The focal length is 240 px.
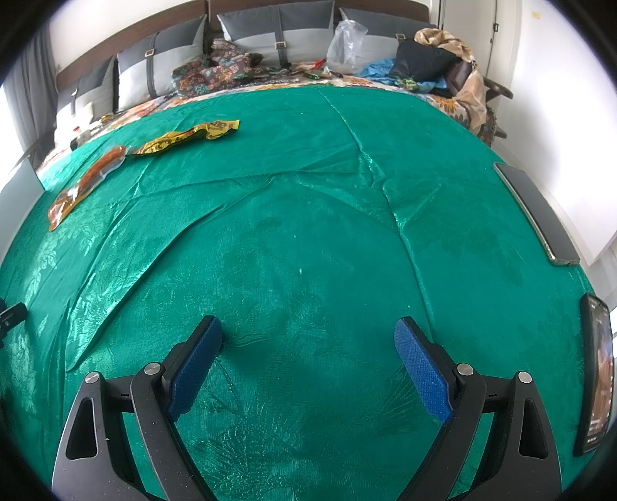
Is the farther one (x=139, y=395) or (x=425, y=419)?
(x=425, y=419)

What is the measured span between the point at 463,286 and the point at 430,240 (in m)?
0.04

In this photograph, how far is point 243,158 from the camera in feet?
0.70

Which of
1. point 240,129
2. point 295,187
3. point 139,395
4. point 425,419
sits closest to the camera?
point 139,395

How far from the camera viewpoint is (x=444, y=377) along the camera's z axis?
6.3 cm

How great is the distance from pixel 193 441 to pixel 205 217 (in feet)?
0.48

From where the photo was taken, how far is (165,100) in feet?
2.39

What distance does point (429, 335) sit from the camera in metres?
0.11

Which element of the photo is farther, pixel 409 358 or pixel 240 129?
pixel 240 129

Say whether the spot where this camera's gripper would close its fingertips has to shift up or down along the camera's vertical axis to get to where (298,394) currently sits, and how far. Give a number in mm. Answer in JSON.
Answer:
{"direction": "down", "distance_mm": 27}

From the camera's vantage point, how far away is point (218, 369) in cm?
10.1

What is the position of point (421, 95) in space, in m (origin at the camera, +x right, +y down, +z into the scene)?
(0.444, -0.609, 0.677)

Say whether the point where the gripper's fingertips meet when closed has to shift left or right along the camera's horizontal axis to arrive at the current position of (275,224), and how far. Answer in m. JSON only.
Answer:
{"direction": "left", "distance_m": 0.021}

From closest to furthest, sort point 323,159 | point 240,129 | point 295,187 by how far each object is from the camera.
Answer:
1. point 295,187
2. point 323,159
3. point 240,129

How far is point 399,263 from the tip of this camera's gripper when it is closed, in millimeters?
65

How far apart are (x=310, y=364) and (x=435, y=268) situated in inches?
3.77

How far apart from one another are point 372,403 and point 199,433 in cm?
8.3

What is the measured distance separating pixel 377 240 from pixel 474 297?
0.07 m

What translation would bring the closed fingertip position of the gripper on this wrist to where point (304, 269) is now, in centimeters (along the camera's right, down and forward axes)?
(-0.2, -2.8, 0.6)

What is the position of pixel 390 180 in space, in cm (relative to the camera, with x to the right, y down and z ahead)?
(7.3, -6.4, 18.9)

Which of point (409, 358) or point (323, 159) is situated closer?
point (409, 358)

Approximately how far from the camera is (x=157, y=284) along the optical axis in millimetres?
129

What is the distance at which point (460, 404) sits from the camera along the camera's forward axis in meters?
0.05

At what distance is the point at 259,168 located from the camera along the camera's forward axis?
0.20 m

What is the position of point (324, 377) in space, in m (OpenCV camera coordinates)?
(0.009, 0.057, 0.099)

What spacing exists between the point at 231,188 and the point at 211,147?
0.09 metres

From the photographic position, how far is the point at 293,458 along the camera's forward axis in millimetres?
76
